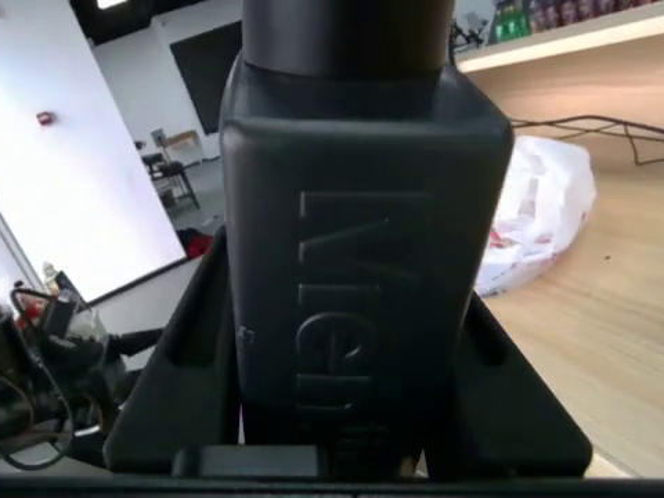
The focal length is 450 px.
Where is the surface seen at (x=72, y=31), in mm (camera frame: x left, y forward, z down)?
(1729, 2855, -1456)

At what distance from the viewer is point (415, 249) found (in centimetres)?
6.3

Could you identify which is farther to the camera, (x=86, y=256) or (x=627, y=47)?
(x=86, y=256)

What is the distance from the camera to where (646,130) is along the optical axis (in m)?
0.695

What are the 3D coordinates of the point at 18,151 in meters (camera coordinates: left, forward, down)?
(2.083, 2.818, -0.650)

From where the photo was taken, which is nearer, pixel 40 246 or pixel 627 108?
pixel 627 108

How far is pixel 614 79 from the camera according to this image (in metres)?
0.723

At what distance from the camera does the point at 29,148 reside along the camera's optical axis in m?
2.849

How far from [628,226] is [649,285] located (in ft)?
0.375

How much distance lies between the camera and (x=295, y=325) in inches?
2.73

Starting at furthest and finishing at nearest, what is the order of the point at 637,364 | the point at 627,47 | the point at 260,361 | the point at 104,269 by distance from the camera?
the point at 104,269, the point at 627,47, the point at 637,364, the point at 260,361

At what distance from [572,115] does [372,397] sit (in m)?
0.877

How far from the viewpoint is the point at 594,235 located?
50.1 centimetres

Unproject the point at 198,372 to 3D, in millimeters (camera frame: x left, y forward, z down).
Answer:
(23, 75, 21)

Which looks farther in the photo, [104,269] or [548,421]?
[104,269]

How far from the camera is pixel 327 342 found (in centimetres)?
7.1

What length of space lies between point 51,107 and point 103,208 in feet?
2.455

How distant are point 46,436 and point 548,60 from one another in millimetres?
902

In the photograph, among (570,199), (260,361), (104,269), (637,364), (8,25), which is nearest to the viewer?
(260,361)

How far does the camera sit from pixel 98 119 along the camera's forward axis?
3.036m

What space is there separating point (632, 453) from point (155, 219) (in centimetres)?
346.2

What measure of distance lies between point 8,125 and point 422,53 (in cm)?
352.7

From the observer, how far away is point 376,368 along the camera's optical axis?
0.246ft
